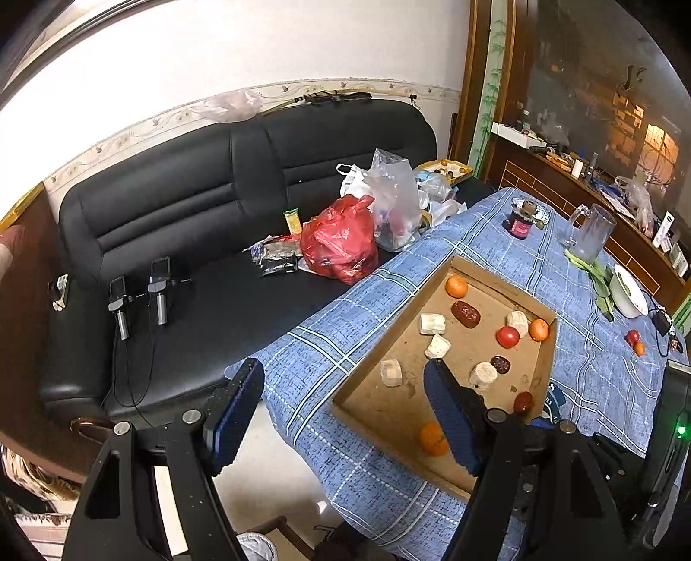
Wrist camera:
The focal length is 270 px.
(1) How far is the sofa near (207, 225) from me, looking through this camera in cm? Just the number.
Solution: 86.7
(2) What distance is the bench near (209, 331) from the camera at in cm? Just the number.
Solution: 71.8
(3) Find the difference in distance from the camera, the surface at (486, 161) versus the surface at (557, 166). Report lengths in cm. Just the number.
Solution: 40.2
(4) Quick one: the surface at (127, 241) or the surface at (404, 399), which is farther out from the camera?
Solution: surface at (127, 241)
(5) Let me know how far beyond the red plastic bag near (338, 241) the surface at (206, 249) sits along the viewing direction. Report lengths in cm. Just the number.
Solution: 14.0
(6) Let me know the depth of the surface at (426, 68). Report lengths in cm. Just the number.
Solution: 110.6
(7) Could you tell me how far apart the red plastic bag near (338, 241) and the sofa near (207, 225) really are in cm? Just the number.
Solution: 51.1
